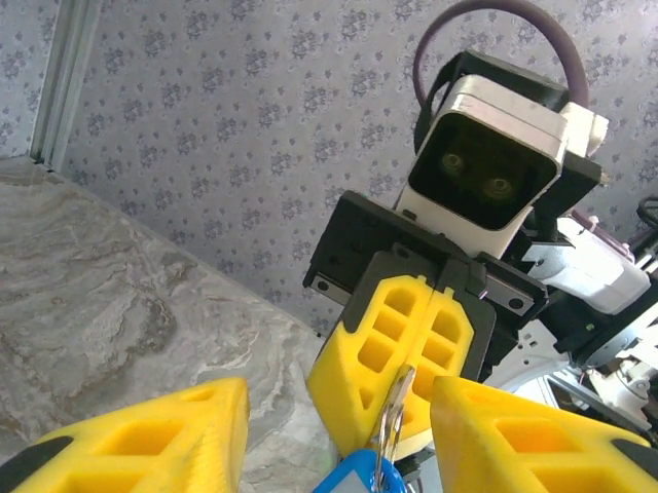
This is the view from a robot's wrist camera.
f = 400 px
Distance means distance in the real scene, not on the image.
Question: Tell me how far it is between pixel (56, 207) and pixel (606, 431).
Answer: 0.802m

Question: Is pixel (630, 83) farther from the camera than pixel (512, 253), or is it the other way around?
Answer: pixel (630, 83)

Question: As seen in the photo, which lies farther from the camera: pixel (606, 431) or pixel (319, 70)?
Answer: pixel (319, 70)

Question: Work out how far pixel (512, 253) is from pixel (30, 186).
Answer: 0.774m

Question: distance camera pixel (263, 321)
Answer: 0.722m

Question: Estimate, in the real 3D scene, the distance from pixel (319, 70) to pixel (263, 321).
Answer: 0.442m

